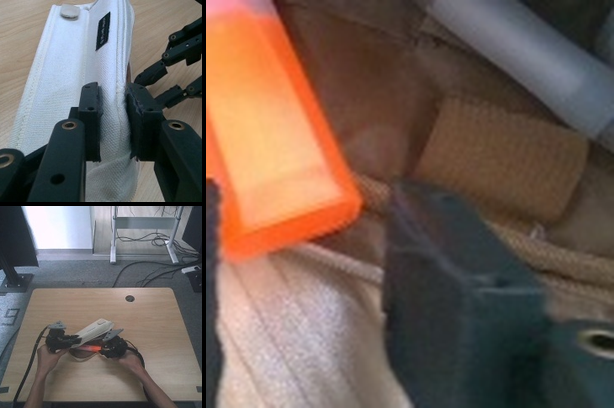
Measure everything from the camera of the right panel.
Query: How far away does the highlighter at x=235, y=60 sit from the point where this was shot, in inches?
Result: ~4.6 inches.
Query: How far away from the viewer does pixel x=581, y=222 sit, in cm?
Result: ~13.0 centimetres.
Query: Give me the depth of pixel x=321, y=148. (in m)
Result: ~0.106 metres.
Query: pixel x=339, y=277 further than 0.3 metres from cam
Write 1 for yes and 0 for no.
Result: 0
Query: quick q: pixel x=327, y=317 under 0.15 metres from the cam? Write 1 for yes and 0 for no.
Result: 1
